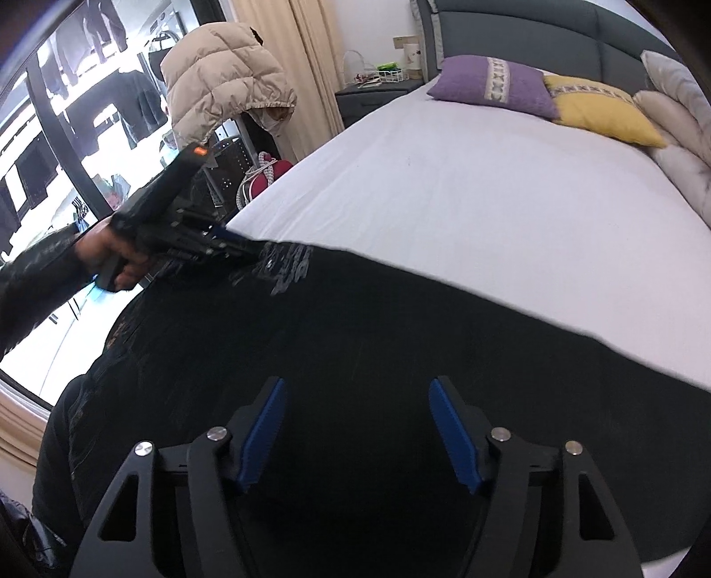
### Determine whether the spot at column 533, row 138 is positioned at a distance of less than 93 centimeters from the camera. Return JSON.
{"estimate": true}

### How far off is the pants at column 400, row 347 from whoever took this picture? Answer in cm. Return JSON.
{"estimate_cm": 18.4}

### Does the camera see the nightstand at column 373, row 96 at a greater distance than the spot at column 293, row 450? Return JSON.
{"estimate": true}

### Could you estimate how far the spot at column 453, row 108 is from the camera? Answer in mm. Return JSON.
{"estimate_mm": 580}

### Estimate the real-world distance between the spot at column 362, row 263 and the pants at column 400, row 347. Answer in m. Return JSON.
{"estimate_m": 0.092}

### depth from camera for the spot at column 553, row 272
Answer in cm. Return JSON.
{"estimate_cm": 21.8}

